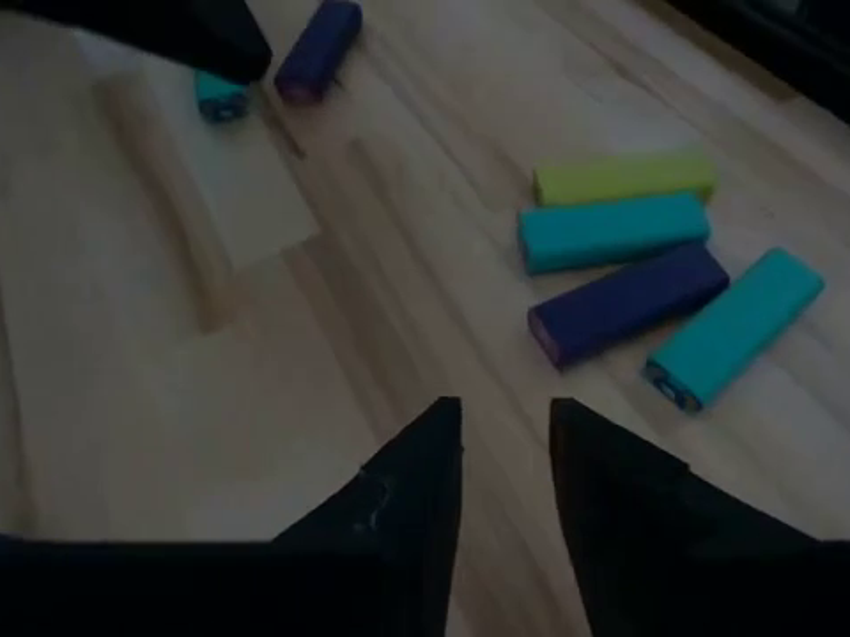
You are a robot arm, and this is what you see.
### Is it a move to the right to line the TCP up with the purple block at pixel (x=666, y=285)?
Yes

### Say whether the green block at pixel (x=725, y=337) is less than 300 millimeters from the pincer tips.
Yes

### What's the distance from my viewpoint to the purple block at pixel (x=666, y=285)?
Around 218 millimeters.

